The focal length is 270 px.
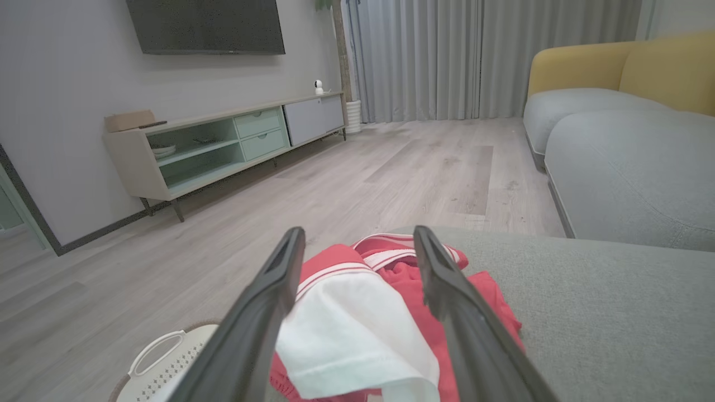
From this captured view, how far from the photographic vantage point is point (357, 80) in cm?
369.5

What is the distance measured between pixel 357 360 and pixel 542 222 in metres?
1.184

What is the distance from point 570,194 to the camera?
0.868m

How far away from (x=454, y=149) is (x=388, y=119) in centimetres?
182.4

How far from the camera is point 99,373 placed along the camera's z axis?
0.678 m

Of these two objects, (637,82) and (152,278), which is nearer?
(152,278)

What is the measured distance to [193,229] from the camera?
1.406 metres

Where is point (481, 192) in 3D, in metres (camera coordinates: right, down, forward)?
(0.632, -0.113, 1.396)

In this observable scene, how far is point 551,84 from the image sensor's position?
219.9cm

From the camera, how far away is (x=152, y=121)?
4.948 ft

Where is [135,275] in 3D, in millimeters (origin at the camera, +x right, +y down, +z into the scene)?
(-901, 248, 1080)

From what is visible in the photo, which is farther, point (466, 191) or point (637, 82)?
point (637, 82)

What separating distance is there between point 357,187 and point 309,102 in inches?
43.81

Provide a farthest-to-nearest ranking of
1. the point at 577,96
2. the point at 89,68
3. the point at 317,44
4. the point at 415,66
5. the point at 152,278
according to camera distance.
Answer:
1. the point at 415,66
2. the point at 317,44
3. the point at 577,96
4. the point at 89,68
5. the point at 152,278

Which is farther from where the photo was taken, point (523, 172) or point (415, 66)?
point (415, 66)

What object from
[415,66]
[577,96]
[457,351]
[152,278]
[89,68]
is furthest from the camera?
[415,66]

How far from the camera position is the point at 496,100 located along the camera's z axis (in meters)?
3.141

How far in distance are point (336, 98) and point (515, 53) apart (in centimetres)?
201.3

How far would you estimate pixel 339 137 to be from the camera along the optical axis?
317.1 cm

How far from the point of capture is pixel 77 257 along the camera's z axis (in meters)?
1.268

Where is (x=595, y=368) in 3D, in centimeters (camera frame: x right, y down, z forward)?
(18.1, 11.7, 20.0)

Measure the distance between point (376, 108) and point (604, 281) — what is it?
3809mm

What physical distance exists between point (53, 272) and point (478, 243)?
175.5cm
